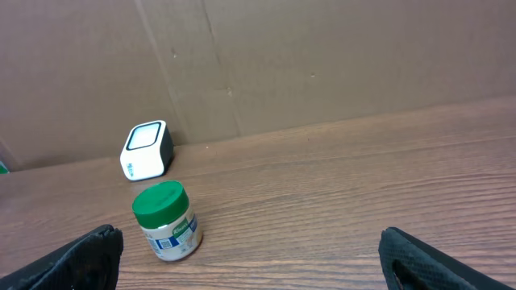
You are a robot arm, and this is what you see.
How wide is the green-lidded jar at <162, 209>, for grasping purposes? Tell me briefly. About 62 millimeters.
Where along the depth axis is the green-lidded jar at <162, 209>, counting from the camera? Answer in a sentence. The camera is 302 millimeters from the green-lidded jar at <162, 209>.
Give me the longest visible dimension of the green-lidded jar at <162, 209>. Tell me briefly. 99 millimeters, roughly.
